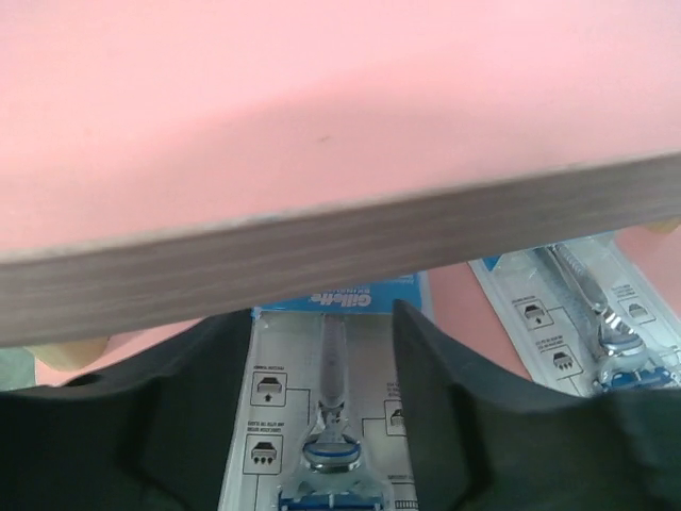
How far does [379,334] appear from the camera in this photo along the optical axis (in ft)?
0.697

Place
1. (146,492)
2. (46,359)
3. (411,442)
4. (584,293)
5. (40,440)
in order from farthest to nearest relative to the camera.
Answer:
1. (584,293)
2. (46,359)
3. (411,442)
4. (146,492)
5. (40,440)

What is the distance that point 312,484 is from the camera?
0.546 feet

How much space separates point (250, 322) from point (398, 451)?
0.297ft

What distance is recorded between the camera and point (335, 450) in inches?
6.88

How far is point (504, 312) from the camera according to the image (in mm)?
228

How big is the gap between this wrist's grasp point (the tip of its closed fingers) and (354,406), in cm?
6.7

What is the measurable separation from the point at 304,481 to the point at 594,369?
5.98 inches

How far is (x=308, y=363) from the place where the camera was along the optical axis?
7.82 inches

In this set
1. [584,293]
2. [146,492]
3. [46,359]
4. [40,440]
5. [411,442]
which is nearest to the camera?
[40,440]

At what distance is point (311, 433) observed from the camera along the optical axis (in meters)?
0.178

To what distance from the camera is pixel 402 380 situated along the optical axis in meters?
0.128

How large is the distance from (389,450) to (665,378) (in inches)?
5.68

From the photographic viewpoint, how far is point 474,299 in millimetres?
233

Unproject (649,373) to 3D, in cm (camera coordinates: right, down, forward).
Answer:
(15.4, 5.7, 20.5)

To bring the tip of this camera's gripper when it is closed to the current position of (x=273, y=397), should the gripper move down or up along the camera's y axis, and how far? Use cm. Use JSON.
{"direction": "down", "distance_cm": 4.4}

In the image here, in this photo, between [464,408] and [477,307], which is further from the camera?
[477,307]

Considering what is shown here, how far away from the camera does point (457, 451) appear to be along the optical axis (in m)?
0.069

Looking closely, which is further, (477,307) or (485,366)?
(477,307)

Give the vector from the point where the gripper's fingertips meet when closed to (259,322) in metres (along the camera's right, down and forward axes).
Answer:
(-0.033, 0.014, 0.055)

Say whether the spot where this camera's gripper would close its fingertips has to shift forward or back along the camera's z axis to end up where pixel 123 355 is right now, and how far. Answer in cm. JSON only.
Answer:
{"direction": "forward", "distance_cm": 4.8}

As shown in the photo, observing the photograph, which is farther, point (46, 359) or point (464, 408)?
point (46, 359)

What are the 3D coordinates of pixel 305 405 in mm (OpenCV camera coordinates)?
(-15, 66, 186)

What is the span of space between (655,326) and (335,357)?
0.181 m

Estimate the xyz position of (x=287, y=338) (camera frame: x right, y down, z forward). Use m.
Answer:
(-0.025, 0.039, 0.203)

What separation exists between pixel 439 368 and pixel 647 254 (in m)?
0.253
